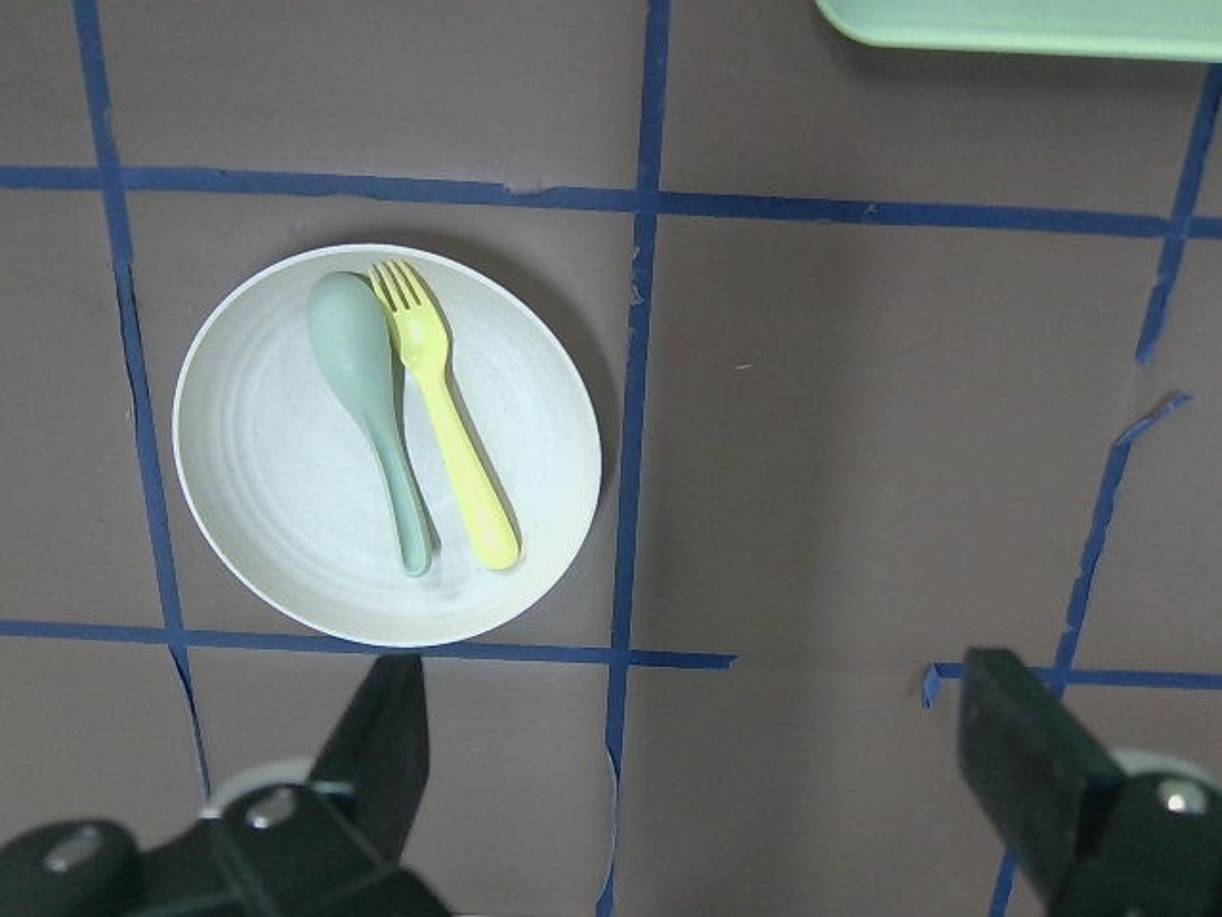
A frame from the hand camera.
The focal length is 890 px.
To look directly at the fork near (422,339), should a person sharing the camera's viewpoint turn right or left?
left

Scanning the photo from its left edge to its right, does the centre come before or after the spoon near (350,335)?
after

